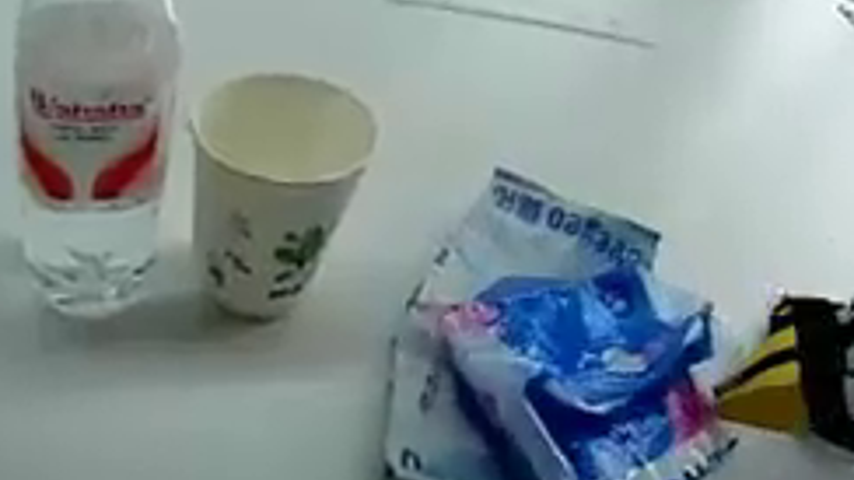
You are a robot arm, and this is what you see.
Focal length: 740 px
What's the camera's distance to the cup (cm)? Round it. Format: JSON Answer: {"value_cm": 30}
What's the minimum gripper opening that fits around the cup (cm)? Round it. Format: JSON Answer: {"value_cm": 6}
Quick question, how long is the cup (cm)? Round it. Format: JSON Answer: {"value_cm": 10}
